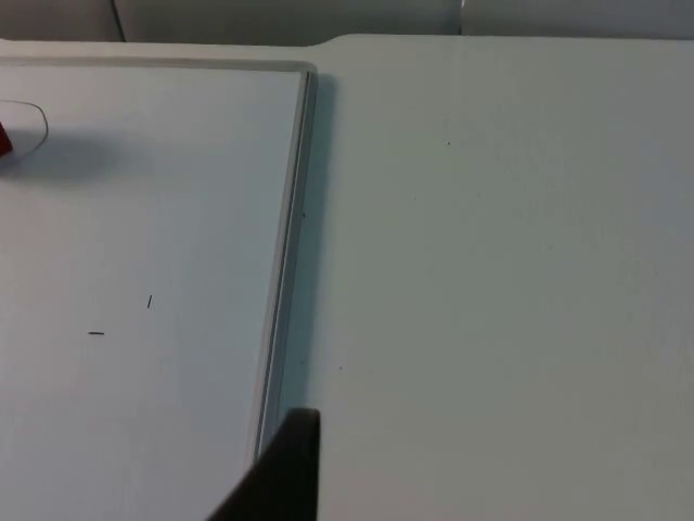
Is point <219, 28> located more distant from the camera compared to point <461, 422>? True or false? true
How far is point <328, 398> away from point <219, 28>? (in cm) Leave out the unit. 53.1
How far is point <477, 271> from where the picture was taken? (in cm) Leave out the unit. 49.7
Camera-to-point <438, 457> range? (in cm) Leave out the unit. 40.0
Please tell me the depth of point <252, 241> as seen from the camera. (in cm) Leave out the unit. 51.4
